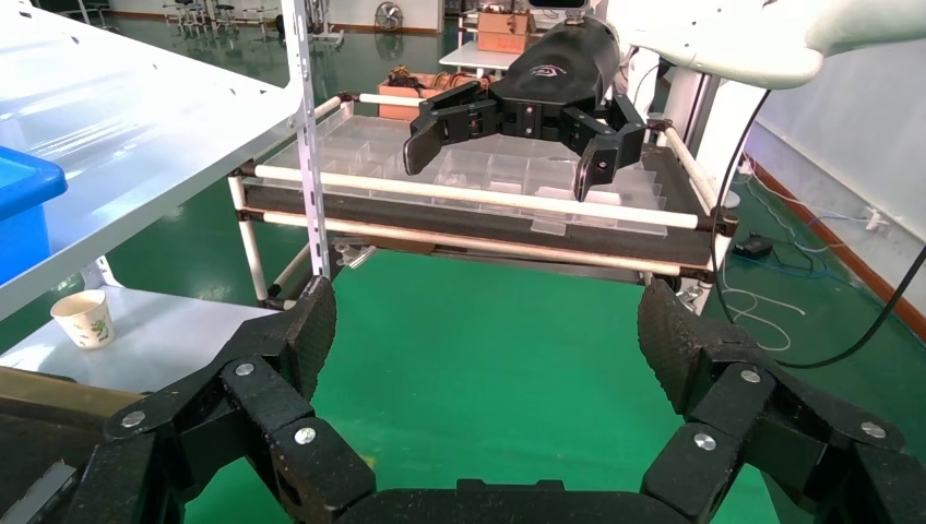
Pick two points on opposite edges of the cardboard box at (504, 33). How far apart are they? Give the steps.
Physical size: about 38.3 cm
Opposite edges: (478, 33), (530, 33)
Size in pixels = 530 - 478 = 52 px
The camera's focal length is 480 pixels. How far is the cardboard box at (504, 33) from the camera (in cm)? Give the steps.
Distance from the camera = focal length * physical size / size in pixels = 480 * 38.3 / 52 = 353.5 cm
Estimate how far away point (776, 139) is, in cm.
291.5
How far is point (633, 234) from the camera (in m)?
1.00
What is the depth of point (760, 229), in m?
2.58
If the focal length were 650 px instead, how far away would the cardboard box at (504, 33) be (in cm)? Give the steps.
Distance from the camera = focal length * physical size / size in pixels = 650 * 38.3 / 52 = 478.7 cm
